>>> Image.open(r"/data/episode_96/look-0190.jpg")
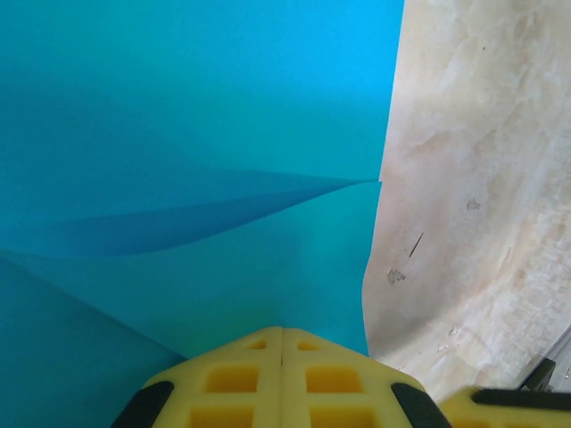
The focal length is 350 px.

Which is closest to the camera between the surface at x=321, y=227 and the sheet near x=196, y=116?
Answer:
The sheet near x=196, y=116.
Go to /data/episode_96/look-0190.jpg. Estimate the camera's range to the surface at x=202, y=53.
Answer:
About 6.0 centimeters.
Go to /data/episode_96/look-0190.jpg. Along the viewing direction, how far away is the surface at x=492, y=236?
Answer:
About 17.2 centimeters.
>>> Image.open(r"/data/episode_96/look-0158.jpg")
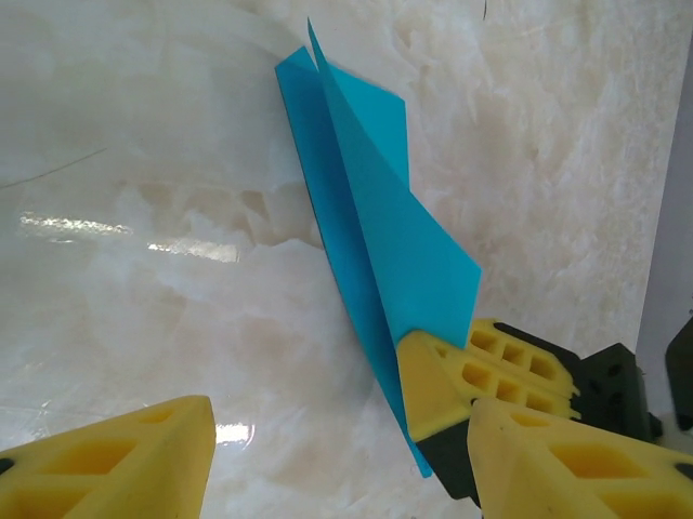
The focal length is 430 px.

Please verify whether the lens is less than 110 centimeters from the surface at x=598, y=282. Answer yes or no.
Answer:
Yes.
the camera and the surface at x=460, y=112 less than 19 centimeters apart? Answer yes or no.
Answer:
No.
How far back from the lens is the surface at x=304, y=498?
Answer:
About 20.0 centimeters.
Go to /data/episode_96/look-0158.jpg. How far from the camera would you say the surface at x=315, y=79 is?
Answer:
About 17.3 centimeters.
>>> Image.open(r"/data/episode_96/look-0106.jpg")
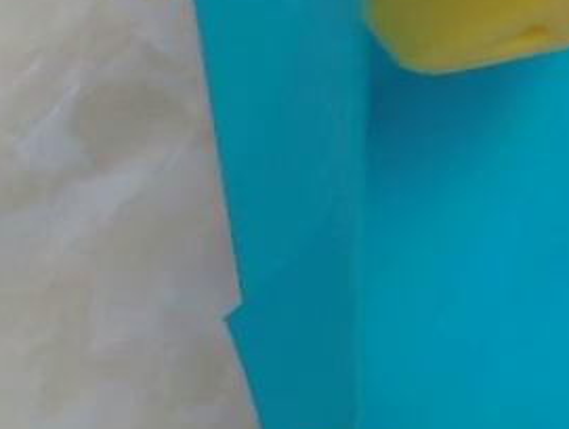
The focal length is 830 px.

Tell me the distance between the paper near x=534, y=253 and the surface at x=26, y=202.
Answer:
About 9.9 centimeters.
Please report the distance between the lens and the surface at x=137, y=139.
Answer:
About 17.2 centimeters.
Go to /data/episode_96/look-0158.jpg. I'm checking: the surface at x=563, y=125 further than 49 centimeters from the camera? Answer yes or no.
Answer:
No.
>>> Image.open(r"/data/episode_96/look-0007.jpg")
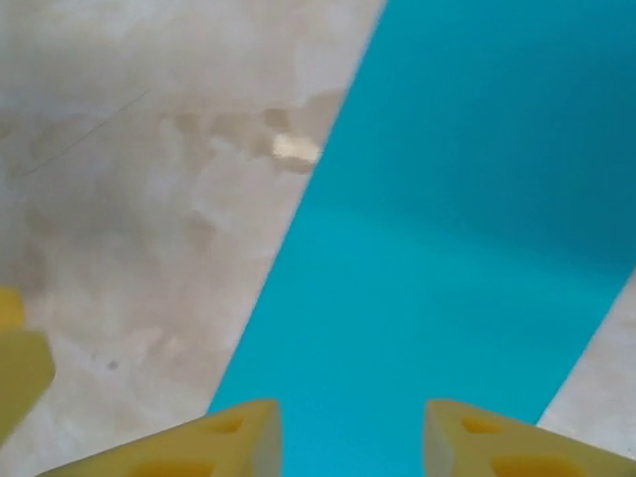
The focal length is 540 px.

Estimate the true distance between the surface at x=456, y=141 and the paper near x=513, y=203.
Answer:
About 2.4 centimeters.
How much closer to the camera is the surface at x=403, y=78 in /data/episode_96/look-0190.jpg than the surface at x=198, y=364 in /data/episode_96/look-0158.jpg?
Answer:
6.2 centimeters.
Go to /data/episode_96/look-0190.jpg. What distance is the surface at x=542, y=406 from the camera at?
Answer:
About 8.5 centimeters.
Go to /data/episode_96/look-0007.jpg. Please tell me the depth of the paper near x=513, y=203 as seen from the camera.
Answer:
About 14.6 centimeters.
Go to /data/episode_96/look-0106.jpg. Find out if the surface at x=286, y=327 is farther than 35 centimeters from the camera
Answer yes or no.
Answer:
No.
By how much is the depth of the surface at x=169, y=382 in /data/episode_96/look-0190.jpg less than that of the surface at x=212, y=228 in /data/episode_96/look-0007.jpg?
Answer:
12.6 centimeters.
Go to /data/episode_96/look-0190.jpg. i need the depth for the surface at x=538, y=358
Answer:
About 36.7 centimeters.
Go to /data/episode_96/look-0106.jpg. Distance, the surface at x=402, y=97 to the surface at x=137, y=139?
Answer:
About 5.5 centimeters.
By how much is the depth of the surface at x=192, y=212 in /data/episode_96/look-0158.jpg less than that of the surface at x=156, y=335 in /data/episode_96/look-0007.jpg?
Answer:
5.8 centimeters.
